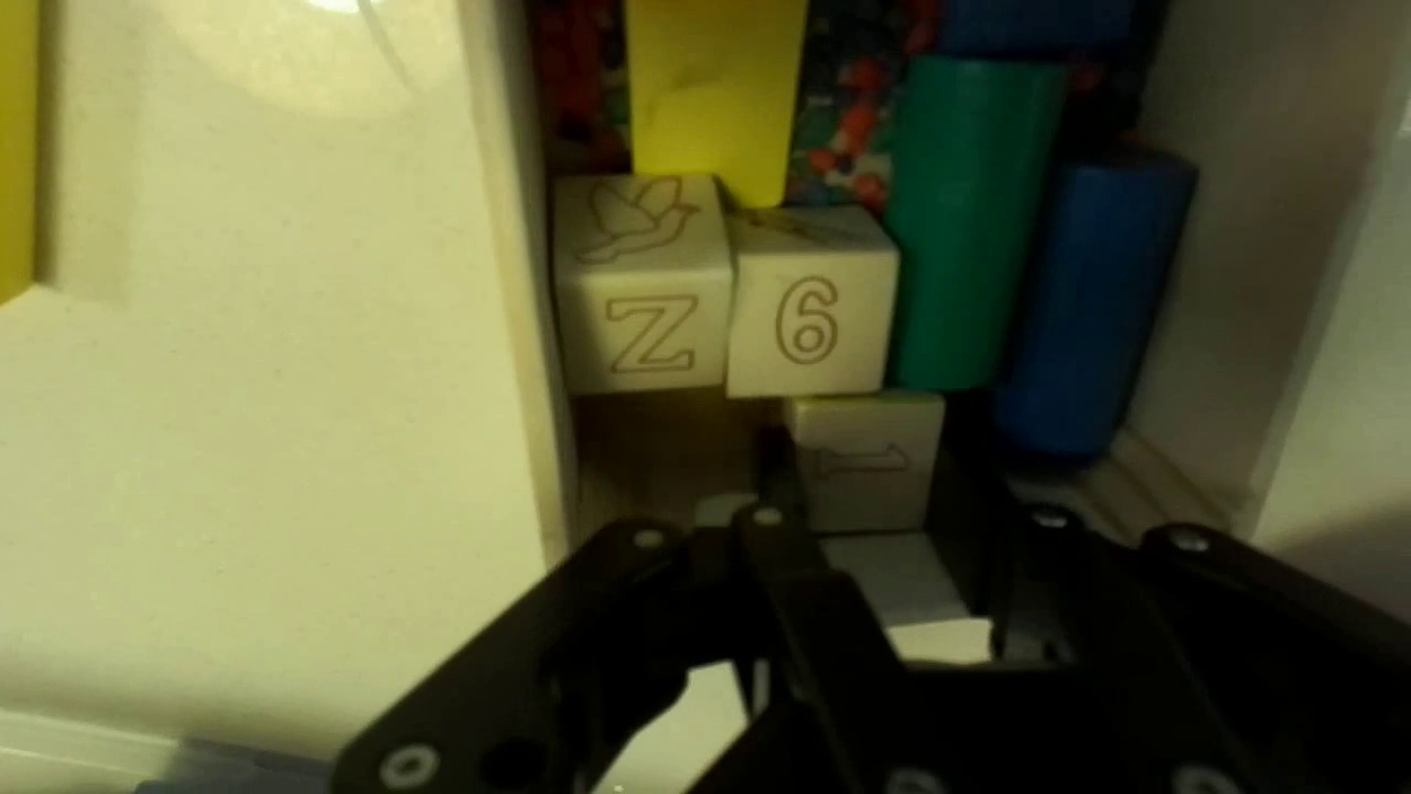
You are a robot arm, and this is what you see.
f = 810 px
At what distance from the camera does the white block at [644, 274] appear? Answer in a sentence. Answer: From the lens, the white block at [644, 274] is about 12.8 cm away.
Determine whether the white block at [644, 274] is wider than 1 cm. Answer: Yes
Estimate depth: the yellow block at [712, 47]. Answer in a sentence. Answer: The estimated depth of the yellow block at [712, 47] from the camera is 13.6 cm.
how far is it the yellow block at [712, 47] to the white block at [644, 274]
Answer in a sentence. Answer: From the yellow block at [712, 47] to the white block at [644, 274] it is 4.2 cm.
